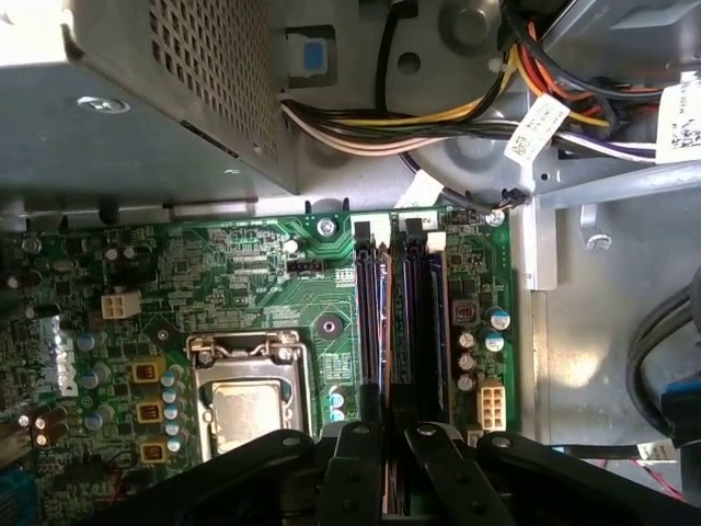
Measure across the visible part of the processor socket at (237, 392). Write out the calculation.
Real size ≈ 5.0 cm
Endpoints: (198, 398), (308, 382)
Size in pixels = √((308 − 198)² + (398 − 382)²) = 111 px
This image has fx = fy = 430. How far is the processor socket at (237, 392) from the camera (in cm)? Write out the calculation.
Distance from the camera = focal length × real size ÷ size in pixels = 430 × 5.0 ÷ 111 = 19.4 cm
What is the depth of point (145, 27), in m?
0.061
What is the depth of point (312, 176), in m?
0.196
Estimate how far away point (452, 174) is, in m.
0.195
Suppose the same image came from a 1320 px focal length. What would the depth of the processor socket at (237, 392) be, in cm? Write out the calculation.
Distance from the camera = focal length × real size ÷ size in pixels = 1320 × 5.0 ÷ 111 = 59.5 cm
